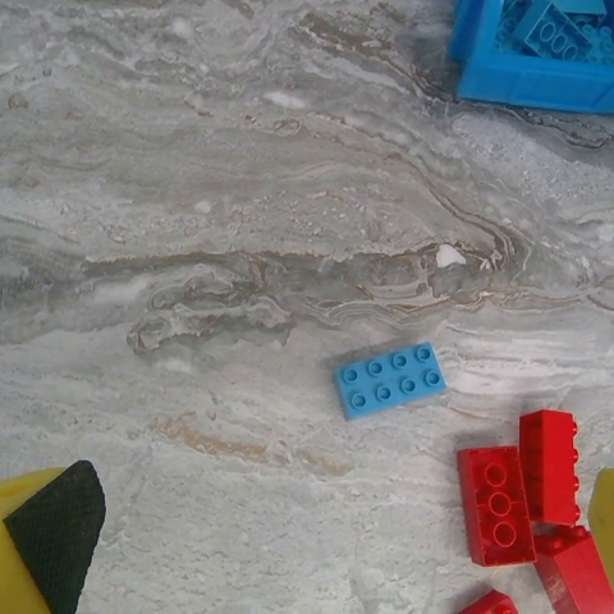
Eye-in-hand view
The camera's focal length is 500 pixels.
### In the horizontal range covered by the light blue brick located at (397, 377) and the long red lego located at (499, 530), is the light blue brick located at (397, 377) at the right or left end?
Left.

### If the arm must stay on the far side of the light blue brick located at (397, 377) from the long red lego located at (499, 530), which side of the light blue brick located at (397, 377) should it be on, left or right?
Left.

